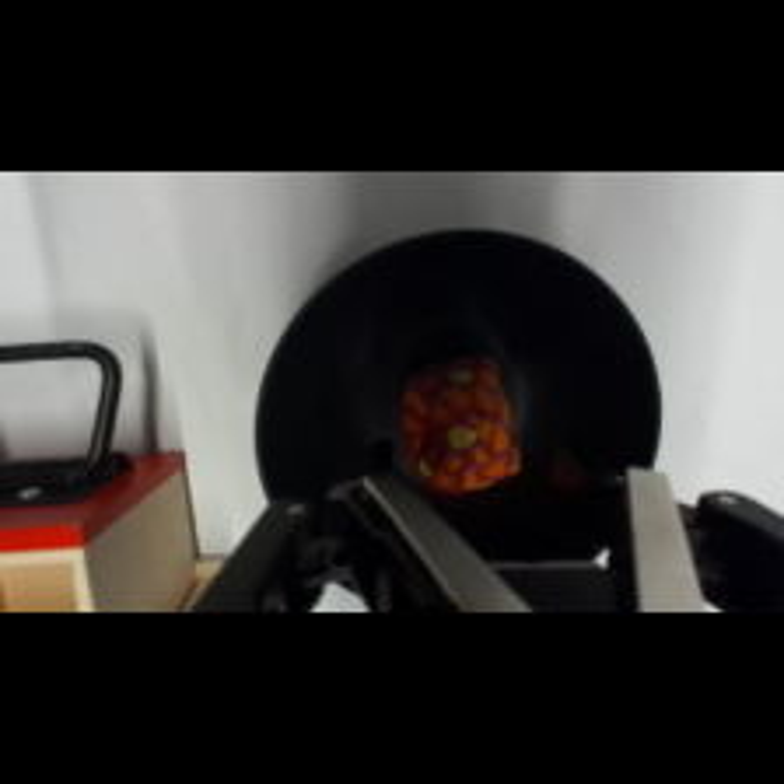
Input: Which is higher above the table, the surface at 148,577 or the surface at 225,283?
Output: the surface at 148,577
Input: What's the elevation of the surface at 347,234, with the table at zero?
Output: roughly 0.000 m
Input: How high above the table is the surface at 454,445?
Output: roughly 0.031 m
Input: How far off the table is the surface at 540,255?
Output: roughly 0.058 m
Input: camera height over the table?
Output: roughly 0.229 m
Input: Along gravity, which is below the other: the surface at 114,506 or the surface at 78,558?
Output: the surface at 114,506
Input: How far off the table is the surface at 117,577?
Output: roughly 0.069 m
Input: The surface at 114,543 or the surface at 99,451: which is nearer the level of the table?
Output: the surface at 99,451
